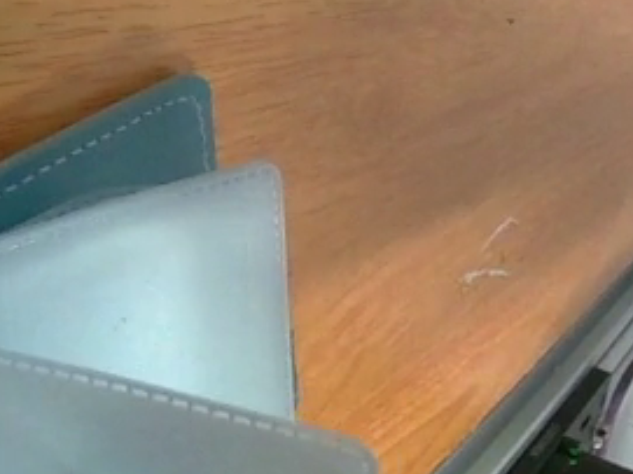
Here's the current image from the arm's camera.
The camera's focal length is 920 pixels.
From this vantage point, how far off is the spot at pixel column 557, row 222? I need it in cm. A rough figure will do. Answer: 37
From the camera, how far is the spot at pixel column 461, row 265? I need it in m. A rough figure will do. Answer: 0.28
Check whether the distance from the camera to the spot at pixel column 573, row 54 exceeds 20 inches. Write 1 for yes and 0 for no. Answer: 0
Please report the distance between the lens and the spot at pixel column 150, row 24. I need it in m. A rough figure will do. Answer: 0.14
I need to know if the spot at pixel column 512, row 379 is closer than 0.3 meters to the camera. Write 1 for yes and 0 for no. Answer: 0
